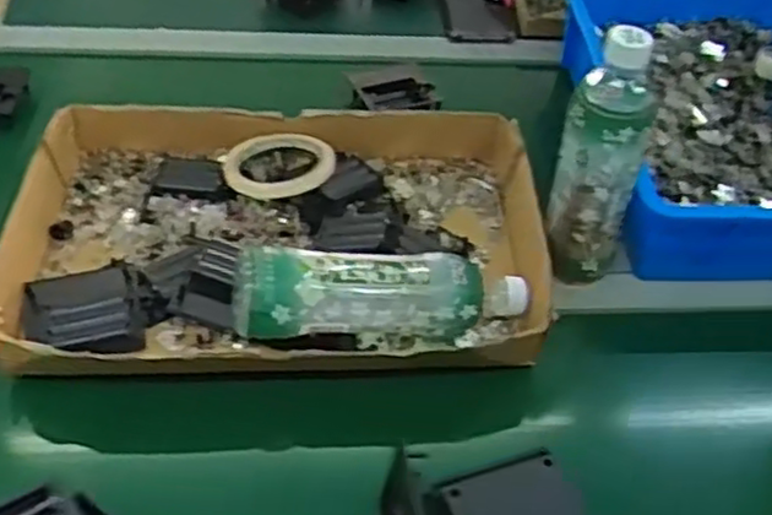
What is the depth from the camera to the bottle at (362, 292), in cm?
64.1
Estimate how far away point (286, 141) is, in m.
0.745
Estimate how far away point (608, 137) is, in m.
0.629
